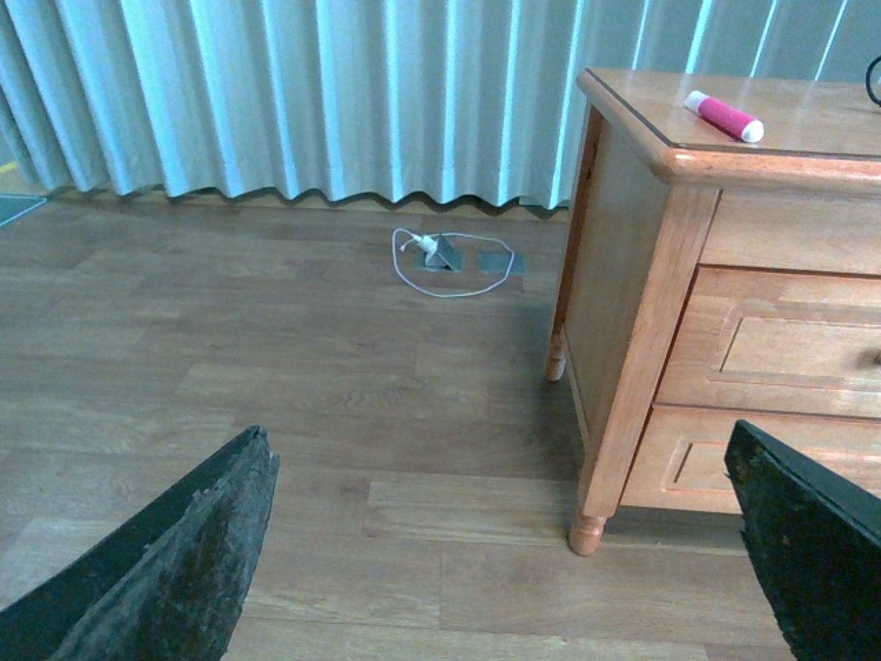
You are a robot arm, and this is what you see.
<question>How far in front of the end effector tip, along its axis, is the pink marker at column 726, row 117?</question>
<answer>~38.0 cm</answer>
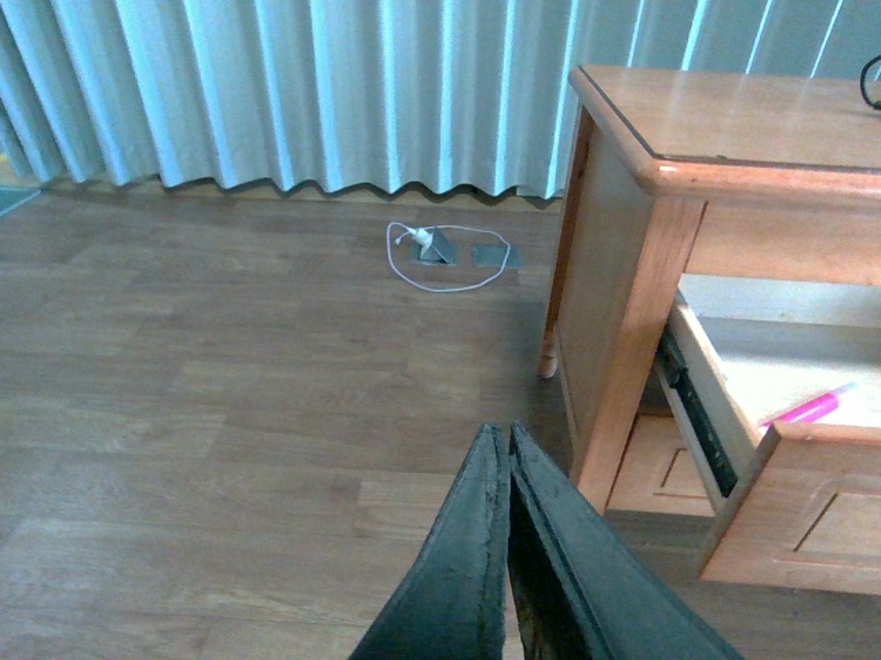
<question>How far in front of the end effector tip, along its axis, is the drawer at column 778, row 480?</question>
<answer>~15.0 cm</answer>
